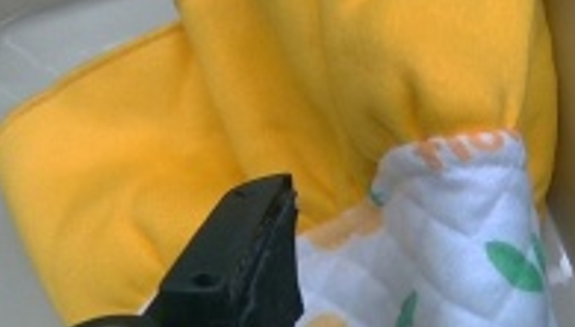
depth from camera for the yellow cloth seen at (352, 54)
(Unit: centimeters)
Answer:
12.3 cm
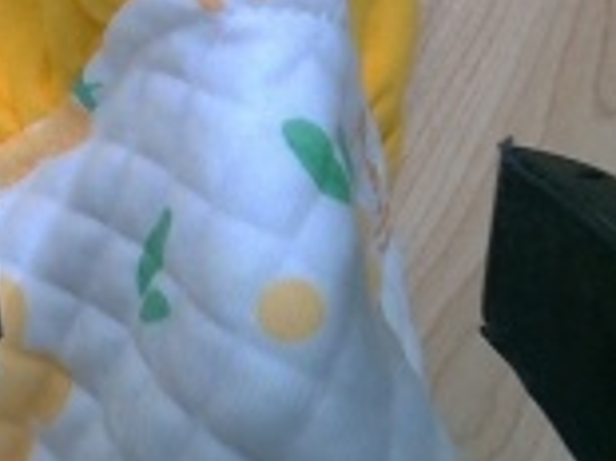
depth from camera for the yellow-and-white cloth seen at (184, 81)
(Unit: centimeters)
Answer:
10.6 cm
